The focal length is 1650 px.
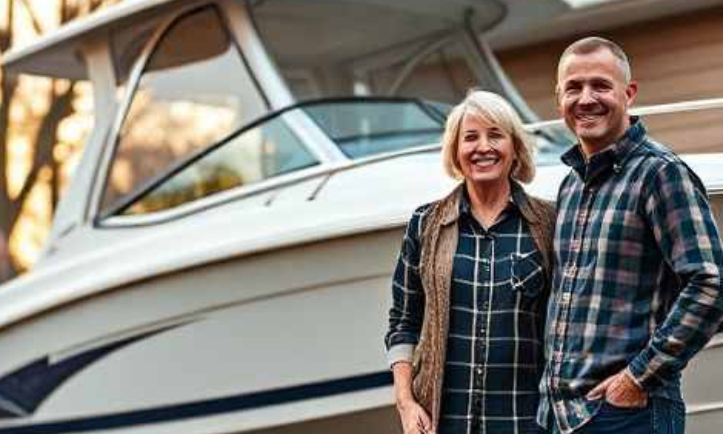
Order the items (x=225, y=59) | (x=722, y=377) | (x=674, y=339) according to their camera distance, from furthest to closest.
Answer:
(x=225, y=59)
(x=722, y=377)
(x=674, y=339)

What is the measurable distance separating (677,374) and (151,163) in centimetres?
937

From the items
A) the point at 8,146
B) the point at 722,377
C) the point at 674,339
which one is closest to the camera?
the point at 674,339

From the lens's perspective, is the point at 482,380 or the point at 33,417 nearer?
the point at 482,380

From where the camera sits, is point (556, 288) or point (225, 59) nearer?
point (556, 288)

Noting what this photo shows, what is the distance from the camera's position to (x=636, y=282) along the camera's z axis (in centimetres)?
413

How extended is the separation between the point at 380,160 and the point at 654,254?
3251 millimetres

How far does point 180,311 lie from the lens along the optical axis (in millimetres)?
8013

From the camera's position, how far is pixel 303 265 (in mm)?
7357

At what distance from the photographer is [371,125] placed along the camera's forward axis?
26.4 ft

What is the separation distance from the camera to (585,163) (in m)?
4.30

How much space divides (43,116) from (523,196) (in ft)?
55.7

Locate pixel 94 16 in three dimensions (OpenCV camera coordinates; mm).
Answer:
(-1459, -1098, 9103)

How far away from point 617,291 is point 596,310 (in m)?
0.07

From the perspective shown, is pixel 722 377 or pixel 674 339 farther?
pixel 722 377

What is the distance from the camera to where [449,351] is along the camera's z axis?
4508 mm

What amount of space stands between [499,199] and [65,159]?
1689cm

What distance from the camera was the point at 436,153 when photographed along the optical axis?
7494 mm

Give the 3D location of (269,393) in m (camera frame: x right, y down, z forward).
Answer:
(-0.43, 0.82, 7.71)

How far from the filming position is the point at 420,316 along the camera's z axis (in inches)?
186

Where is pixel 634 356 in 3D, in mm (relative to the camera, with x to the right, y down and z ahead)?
(676, 345, 4072)

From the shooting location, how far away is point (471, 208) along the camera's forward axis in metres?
4.64

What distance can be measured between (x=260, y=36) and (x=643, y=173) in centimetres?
452
